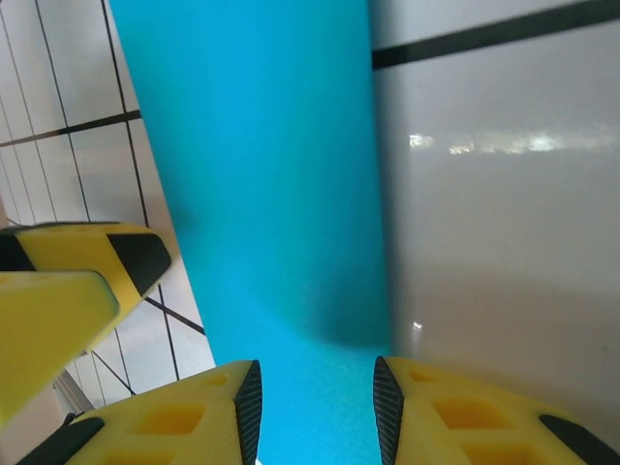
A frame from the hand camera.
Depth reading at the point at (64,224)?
17.6 cm
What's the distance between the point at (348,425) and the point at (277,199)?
7.1 cm
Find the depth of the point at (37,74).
26.7 cm
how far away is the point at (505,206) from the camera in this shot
7.2 cm
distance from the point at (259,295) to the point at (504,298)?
7.5 cm
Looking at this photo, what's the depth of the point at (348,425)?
11.4 cm
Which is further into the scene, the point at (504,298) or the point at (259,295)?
the point at (259,295)
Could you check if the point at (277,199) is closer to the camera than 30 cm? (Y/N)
Y
